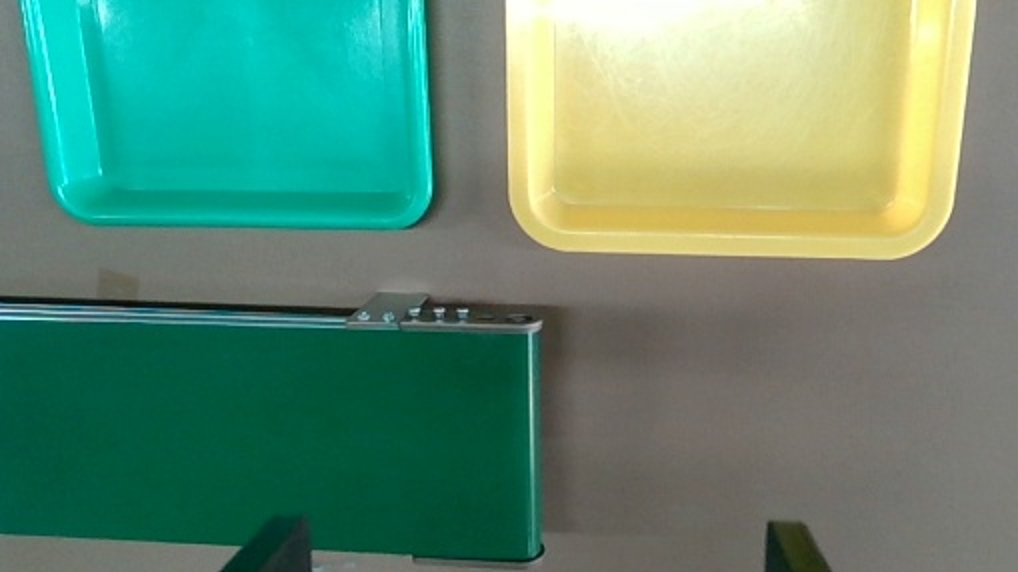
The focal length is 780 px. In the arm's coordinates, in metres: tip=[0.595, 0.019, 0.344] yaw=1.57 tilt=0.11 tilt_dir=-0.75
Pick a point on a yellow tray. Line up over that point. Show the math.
Yellow tray: at (753, 17)
Going straight down, the gripper lands at: (614, 253)
Error right in the image ≈ 0.083 m
Error up in the image ≈ 0.140 m
Image right, in the arm's axes = (cos(yaw), sin(yaw)) = (cos(1.57), sin(1.57)) = (0.001, 1.000)
Image up, in the arm's axes = (-sin(yaw), cos(yaw)) = (-1.000, 0.001)
Move = error right × image right + error up × image up = 0.083 × (0.001, 1.000) + 0.140 × (-1.000, 0.001) = (-0.140, 0.083) m
New position = tip + move = (0.595, 0.019) + (-0.140, 0.083) = (0.455, 0.102) m
Length of the move = √((-0.140)² + 0.083²) = 0.163 m
Already lined up (within 0.02 m)? 0.163 ≥ 0.02, so no
